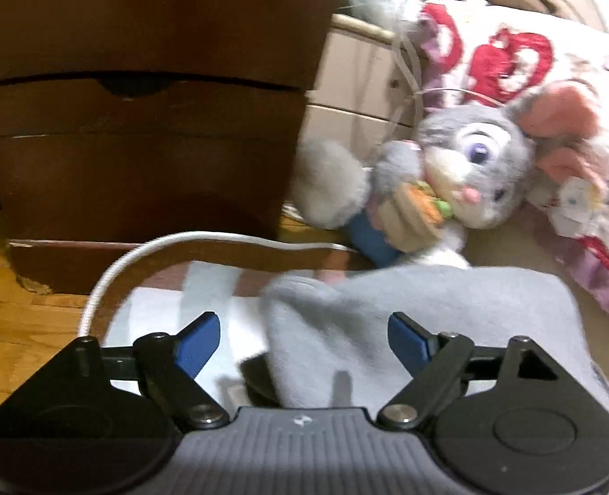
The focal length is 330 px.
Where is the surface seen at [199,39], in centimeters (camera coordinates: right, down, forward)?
(-8.8, -17.4, 23.0)

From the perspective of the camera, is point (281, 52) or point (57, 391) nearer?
point (57, 391)

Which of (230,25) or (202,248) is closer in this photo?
(230,25)

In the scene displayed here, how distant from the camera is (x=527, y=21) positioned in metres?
0.445

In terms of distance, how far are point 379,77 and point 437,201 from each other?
0.264 meters

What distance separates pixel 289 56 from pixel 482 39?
1.721 ft

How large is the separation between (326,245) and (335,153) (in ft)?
0.459

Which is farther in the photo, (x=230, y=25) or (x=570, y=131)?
(x=570, y=131)

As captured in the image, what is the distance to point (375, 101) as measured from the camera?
0.549 metres

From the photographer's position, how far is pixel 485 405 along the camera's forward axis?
0.058 metres

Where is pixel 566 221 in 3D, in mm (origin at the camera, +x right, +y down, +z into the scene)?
(371, -35, 364)

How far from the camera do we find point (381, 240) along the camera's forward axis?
43.9 cm

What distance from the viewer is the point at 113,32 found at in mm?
199

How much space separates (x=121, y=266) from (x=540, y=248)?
1.856ft

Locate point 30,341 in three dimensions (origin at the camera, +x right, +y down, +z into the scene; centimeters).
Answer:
(-29.6, 10.4, 25.8)

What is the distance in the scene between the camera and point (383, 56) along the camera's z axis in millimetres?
498

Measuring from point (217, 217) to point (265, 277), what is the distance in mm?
87

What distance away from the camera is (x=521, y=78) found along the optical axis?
44.7 cm

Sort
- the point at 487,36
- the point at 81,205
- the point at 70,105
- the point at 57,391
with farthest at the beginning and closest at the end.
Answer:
the point at 487,36
the point at 81,205
the point at 70,105
the point at 57,391

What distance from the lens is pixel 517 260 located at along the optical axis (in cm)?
47.7

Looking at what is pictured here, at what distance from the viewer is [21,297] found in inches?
11.60

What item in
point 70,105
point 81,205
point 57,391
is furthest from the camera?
point 81,205

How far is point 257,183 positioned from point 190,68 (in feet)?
0.453
